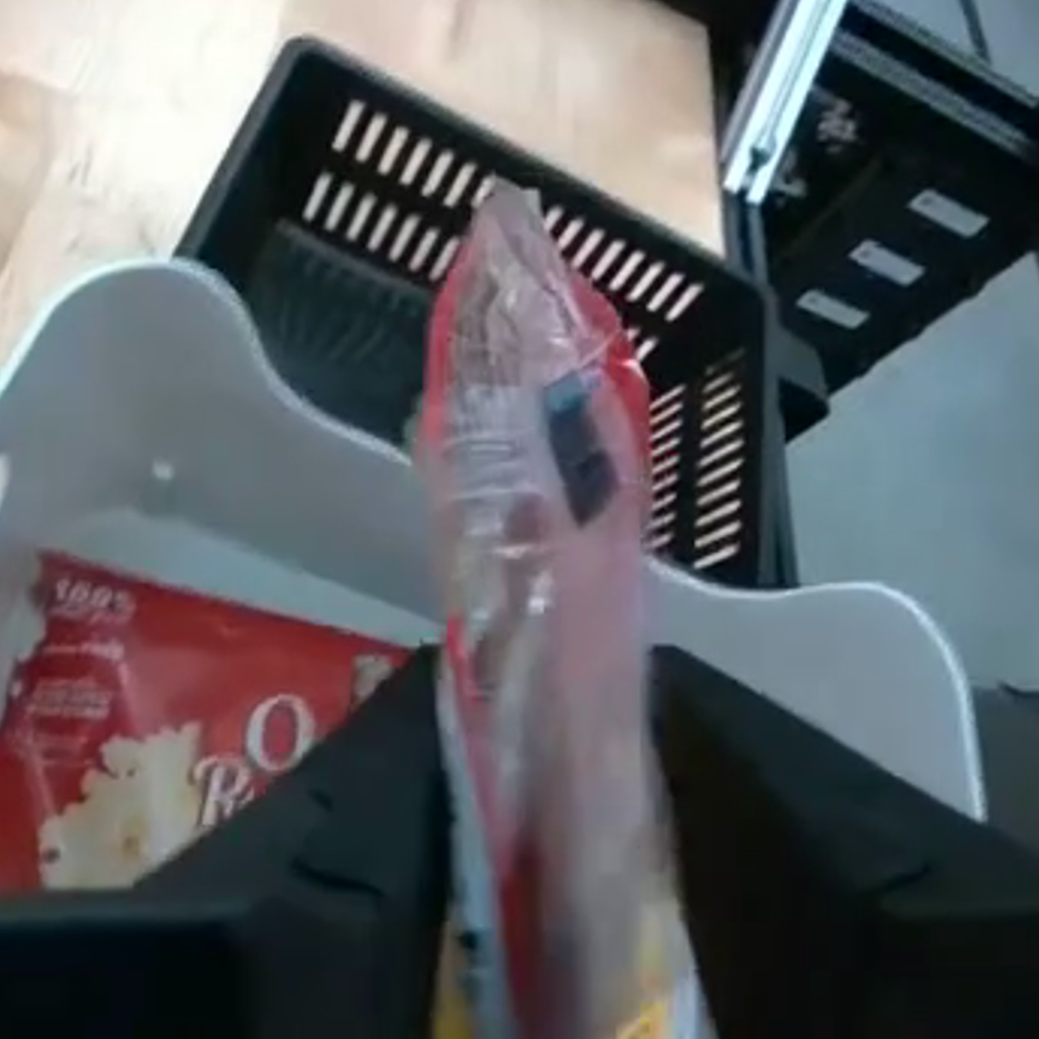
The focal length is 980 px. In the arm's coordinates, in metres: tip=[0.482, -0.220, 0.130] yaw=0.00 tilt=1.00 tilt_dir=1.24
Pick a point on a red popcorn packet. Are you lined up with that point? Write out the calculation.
Red popcorn packet: at (182, 690)
Going straight down, the gripper lands at: (545, 679)
Gap right in the image ≈ -0.021 m
Gap up in the image ≈ 0.034 m
Image right, in the arm's axes = (cos(yaw), sin(yaw)) = (cos(0.00), sin(0.00)) = (1.000, 0.000)
Image up, in the arm's axes = (-sin(yaw), cos(yaw)) = (0.000, 1.000)
Move = gap right × image right + gap up × image up = -0.021 × (1.000, 0.000) + 0.034 × (0.000, 1.000) = (-0.021, 0.034) m
New position = tip + move = (0.482, -0.220) + (-0.021, 0.034) = (0.461, -0.186) m
Length of the move = √((-0.021)² + 0.034²) = 0.040 m
Lined up (within 0.02 m)? 0.040 ≥ 0.02, so no
